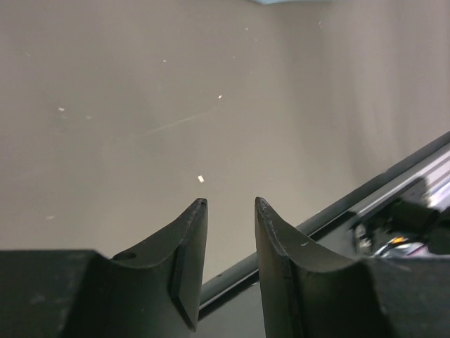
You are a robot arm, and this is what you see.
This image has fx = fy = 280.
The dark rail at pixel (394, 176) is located 16.9 inches from the end effector's fingertips.
